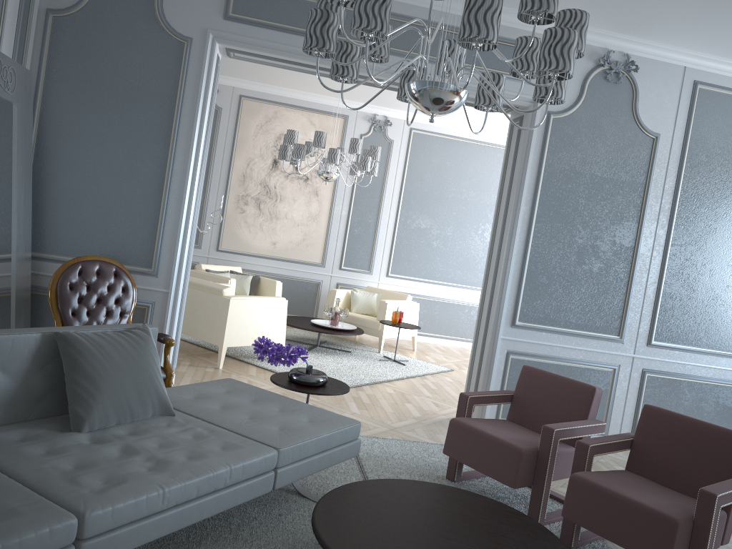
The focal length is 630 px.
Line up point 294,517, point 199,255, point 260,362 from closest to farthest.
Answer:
point 294,517 < point 260,362 < point 199,255

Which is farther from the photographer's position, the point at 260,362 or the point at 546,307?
the point at 260,362

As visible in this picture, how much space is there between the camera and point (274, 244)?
24.7 feet

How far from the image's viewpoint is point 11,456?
6.12 feet

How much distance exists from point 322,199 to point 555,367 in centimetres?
405

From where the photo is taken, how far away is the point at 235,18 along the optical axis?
3.80 metres

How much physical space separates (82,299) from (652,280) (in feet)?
11.9

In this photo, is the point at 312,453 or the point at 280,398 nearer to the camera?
the point at 312,453

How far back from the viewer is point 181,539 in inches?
88.7

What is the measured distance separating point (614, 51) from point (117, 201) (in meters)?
3.32

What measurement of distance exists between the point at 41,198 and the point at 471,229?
530 cm

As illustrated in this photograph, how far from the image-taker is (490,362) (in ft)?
13.9

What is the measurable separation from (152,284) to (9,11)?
1632 millimetres

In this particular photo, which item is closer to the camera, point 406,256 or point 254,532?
point 254,532

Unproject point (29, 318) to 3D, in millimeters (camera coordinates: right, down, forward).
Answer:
(-1922, 314, 3623)

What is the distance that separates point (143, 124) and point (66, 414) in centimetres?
203

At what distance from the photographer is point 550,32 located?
2.02 metres

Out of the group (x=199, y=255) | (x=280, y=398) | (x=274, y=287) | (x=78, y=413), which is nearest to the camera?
(x=78, y=413)

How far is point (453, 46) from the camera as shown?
8.79 feet

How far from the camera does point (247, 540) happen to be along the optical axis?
2.32 metres

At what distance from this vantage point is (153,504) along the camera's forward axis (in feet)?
5.89

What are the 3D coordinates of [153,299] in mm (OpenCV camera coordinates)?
(-1288, 216, 3839)

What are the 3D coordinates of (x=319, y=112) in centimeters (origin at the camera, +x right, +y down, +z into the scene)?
(-55, -179, 751)
